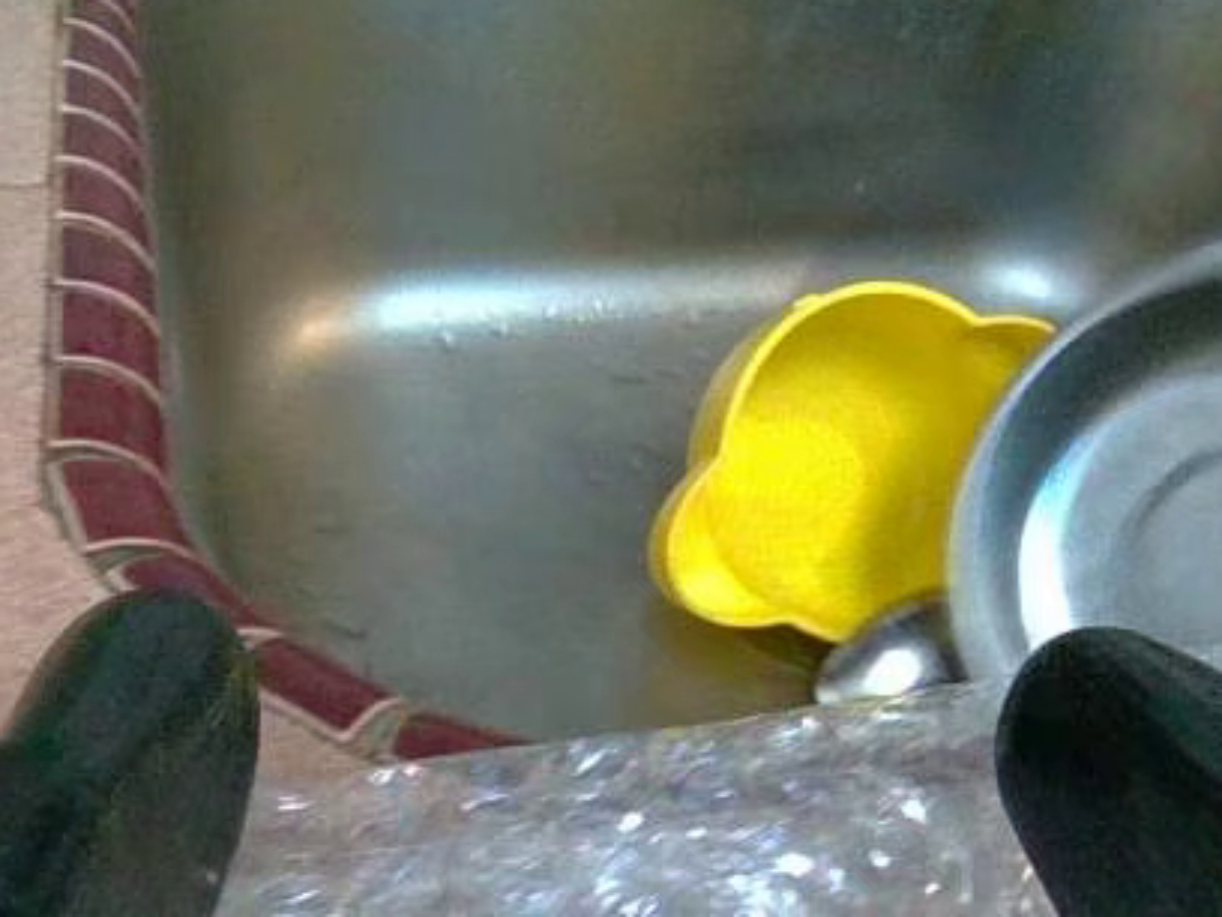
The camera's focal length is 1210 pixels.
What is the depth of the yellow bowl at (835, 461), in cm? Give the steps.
True size ~ 10.7 cm
Opposite edges: (766, 624), (911, 286)
Apparent size = sqrt((911 - 766)**2 + (624 - 286)**2) = 368 px
Depth = focal length * true size / apparent size = 1210 * 10.7 / 368 = 35.2 cm
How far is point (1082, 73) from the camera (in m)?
0.431
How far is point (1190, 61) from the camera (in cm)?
42.1
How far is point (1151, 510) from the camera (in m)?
0.276
